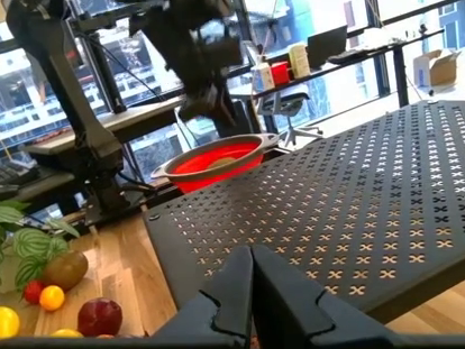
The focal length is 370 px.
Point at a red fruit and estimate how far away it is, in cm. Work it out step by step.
Location: (99, 312)
Edge pixels: (78, 317), (121, 317)
Size in pixels = 121 - 78 = 43 px
Physical size ≈ 4.7 cm
Distance from the camera = focal length × physical size / size in pixels = 370 × 4.7 / 43 = 40.4 cm
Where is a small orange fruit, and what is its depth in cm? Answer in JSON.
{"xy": [52, 296], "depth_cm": 50.3}
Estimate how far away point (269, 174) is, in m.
0.323
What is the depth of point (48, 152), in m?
1.149
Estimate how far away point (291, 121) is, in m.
3.702
